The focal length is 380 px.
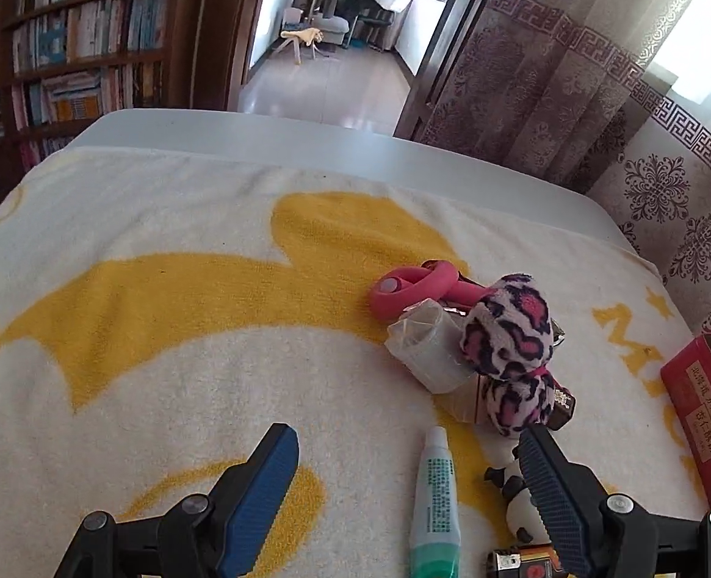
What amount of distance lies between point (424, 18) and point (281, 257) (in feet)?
12.987

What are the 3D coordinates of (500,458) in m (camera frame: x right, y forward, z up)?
(0.080, 0.183, -0.094)

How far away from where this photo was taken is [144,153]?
1.054ft

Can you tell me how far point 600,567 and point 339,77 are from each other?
3.338 meters

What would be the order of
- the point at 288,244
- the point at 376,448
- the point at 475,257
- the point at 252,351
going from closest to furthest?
1. the point at 376,448
2. the point at 252,351
3. the point at 288,244
4. the point at 475,257

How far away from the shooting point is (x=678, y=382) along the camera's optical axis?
0.782ft

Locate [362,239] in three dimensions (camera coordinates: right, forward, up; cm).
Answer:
(0.5, 28.3, 3.7)

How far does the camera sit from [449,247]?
31.0 centimetres

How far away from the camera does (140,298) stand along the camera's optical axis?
207mm

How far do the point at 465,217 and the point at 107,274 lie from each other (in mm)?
312

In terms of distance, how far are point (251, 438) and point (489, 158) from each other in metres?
0.555

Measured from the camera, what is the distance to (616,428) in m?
0.210

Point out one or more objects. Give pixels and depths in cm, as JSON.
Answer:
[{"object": "small dark bottle", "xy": [525, 562], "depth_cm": 13.0}, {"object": "green-capped white tube", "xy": [434, 522], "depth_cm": 14.2}]

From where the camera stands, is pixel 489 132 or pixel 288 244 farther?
pixel 489 132

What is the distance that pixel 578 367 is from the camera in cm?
24.5

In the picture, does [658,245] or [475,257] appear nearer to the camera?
[475,257]

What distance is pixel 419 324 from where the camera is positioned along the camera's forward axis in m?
0.187

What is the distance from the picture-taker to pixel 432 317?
0.186 meters
